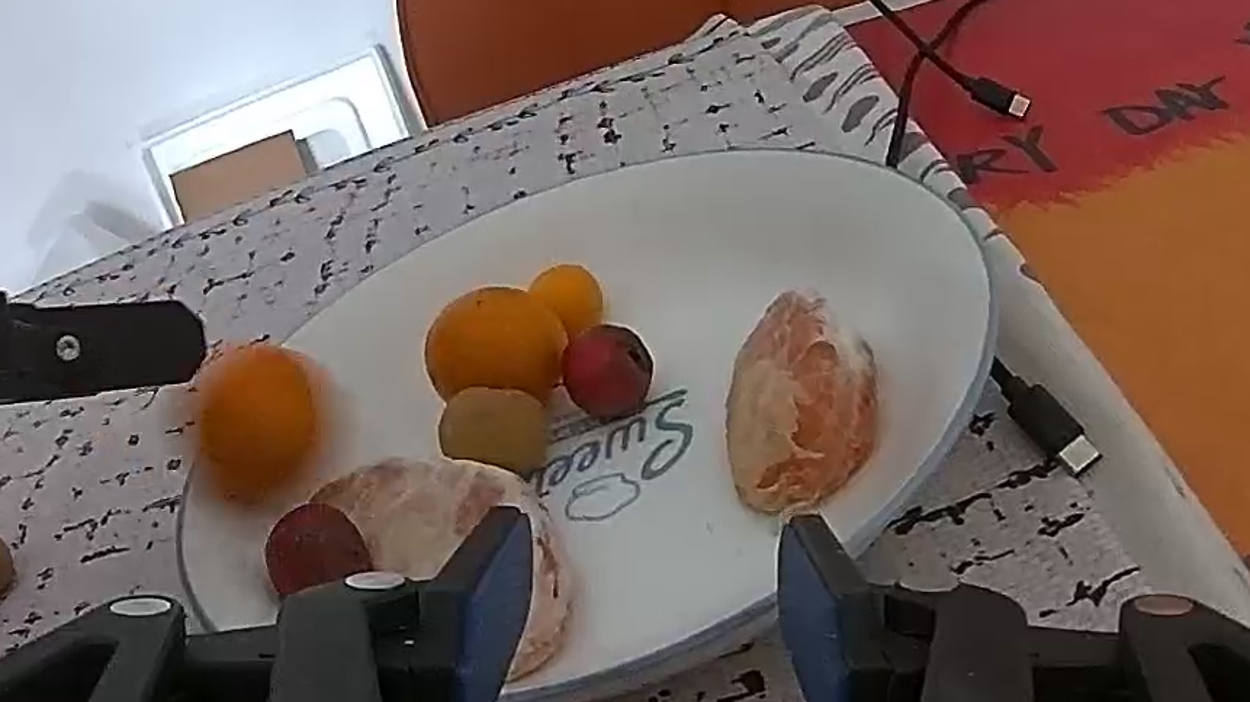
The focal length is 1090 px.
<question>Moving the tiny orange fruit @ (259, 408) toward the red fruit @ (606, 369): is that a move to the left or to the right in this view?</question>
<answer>right</answer>
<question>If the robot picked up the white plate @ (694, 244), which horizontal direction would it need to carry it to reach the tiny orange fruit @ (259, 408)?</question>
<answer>left</answer>
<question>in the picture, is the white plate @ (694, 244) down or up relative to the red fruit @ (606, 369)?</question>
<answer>up</answer>
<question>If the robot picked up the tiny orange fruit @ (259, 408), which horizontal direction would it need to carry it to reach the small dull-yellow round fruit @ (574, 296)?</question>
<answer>right</answer>
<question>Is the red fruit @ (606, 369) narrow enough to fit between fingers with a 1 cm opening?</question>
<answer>No.</answer>
